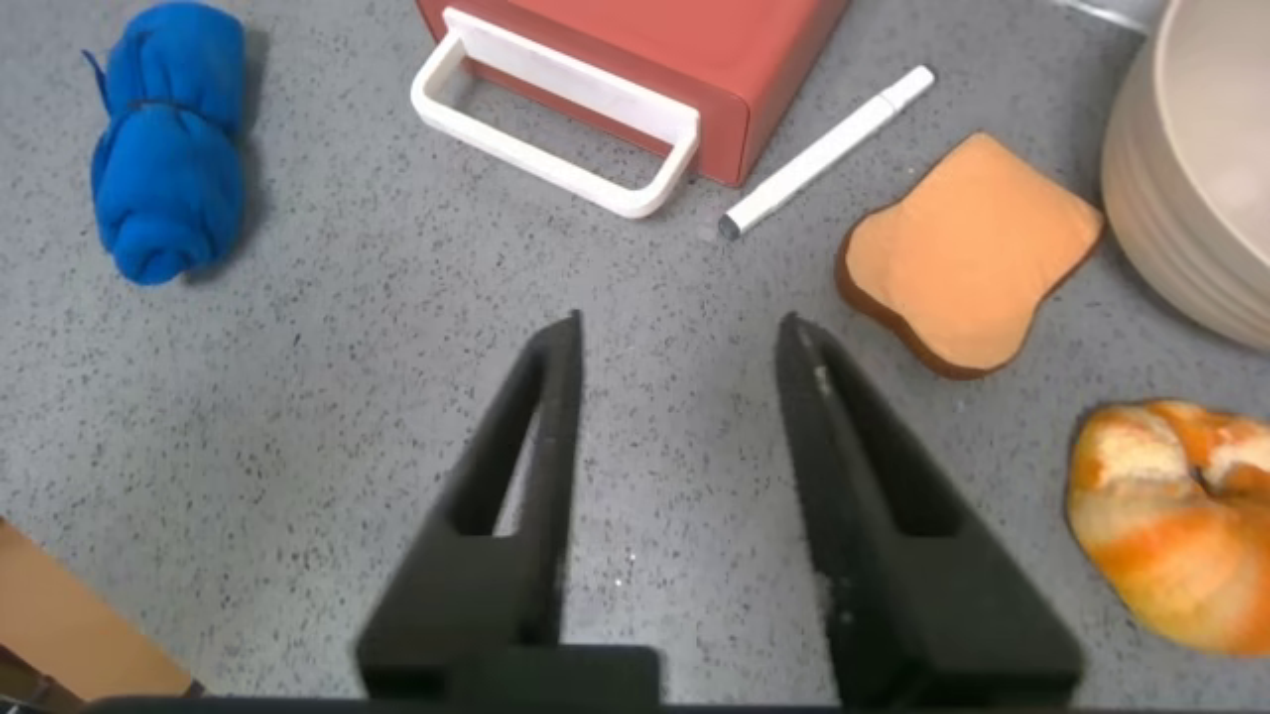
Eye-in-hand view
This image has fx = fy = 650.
- Can you estimate how wide the toast actually is?
A. 4.8 centimetres
B. 14.2 centimetres
C. 8.3 centimetres
D. 2.8 centimetres
- C. 8.3 centimetres
- What's the camera's distance to the bread roll?
A. 37.7 centimetres
B. 25.5 centimetres
C. 55.6 centimetres
- B. 25.5 centimetres
- Depth estimate for the drawer, please.
A. 13.8 centimetres
B. 28.9 centimetres
- B. 28.9 centimetres
